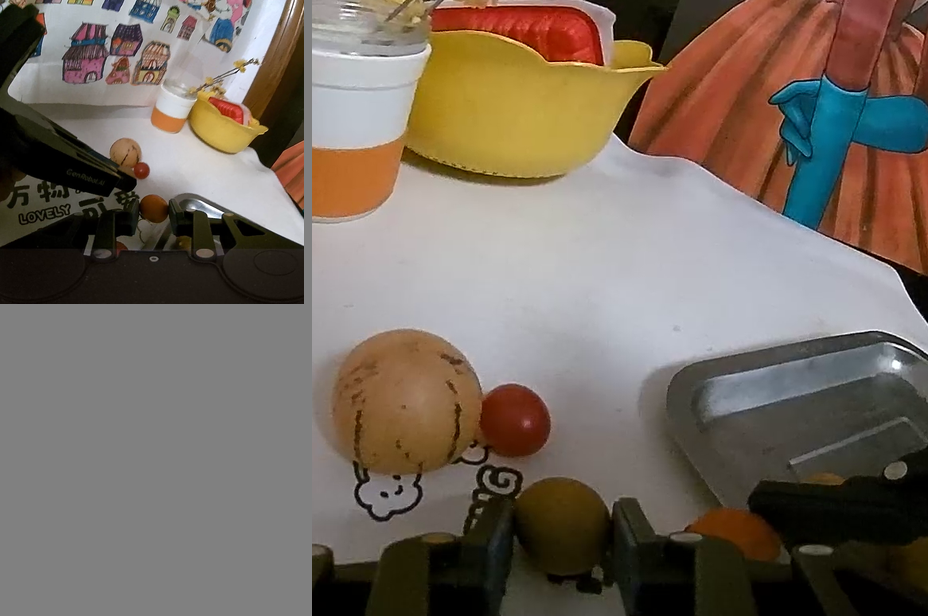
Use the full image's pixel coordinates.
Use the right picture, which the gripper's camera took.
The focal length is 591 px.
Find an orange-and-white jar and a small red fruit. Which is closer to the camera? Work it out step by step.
Orange-and-white jar: pixel (333, 130), depth ~ 24.7 cm
Small red fruit: pixel (516, 420), depth ~ 19.0 cm
Compare the depths: 19.0 < 24.7
Closer to the camera: small red fruit
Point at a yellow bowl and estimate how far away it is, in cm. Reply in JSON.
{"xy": [516, 114], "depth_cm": 31.7}
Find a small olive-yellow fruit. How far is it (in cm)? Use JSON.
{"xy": [562, 511], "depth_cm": 15.3}
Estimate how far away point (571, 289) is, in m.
0.298
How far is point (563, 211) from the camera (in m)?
0.366
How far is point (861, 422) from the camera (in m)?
0.271
